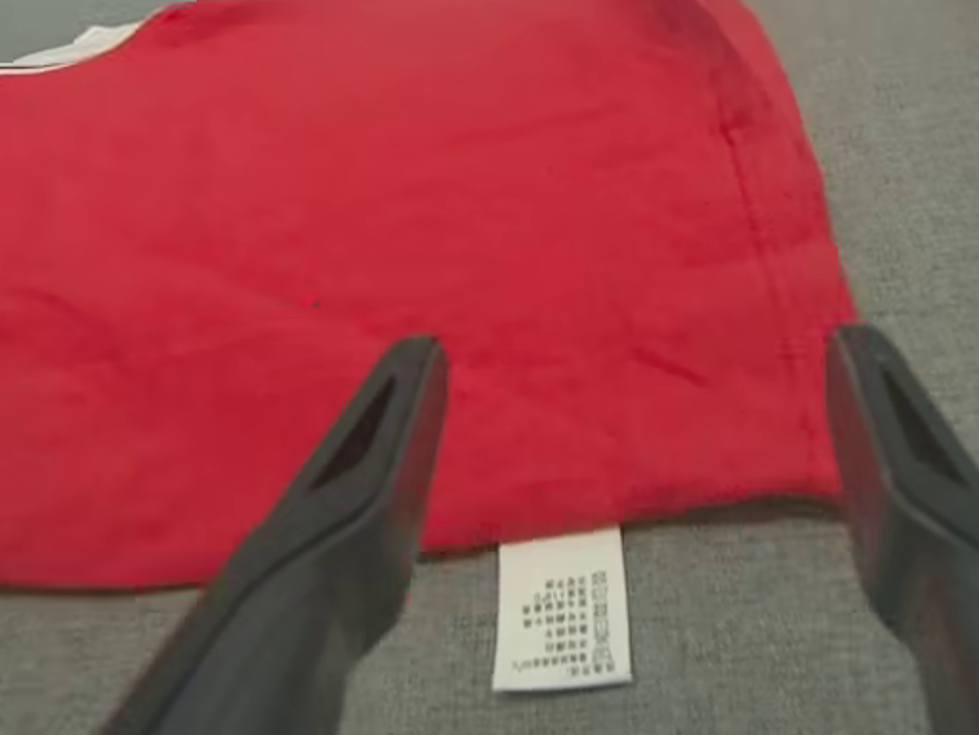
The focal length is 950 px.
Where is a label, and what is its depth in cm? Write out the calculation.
Position in the image: (562, 606)
Endpoints: (552, 538), (562, 690)
Size in the image = √((562 − 552)² + (690 − 538)²) = 152 px
True size ≈ 2.9 cm
Distance = focal length × true size / size in the image = 950 × 2.9 / 152 = 18.1 cm
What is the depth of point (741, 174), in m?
0.256
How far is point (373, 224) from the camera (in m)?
0.276
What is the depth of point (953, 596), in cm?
7.6
